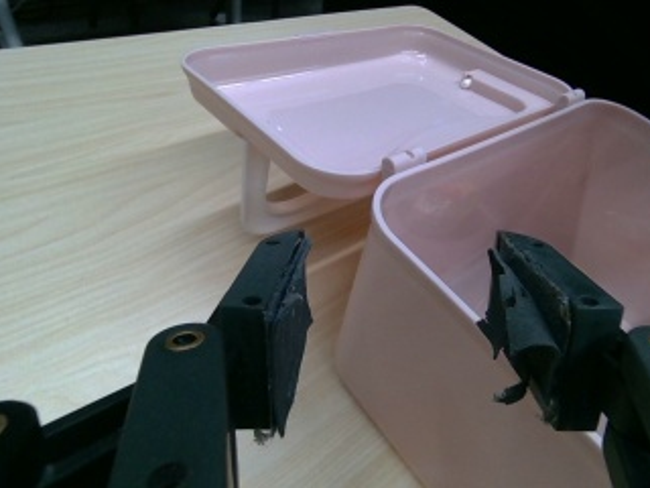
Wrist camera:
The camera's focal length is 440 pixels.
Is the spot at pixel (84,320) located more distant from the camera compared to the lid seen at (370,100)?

no

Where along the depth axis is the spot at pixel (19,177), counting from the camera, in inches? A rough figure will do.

about 13 in

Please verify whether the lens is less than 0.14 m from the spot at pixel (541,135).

no

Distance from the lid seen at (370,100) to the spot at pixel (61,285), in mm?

about 224 mm

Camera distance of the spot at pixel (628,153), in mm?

about 265 mm

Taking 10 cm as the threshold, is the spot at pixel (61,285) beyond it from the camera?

yes

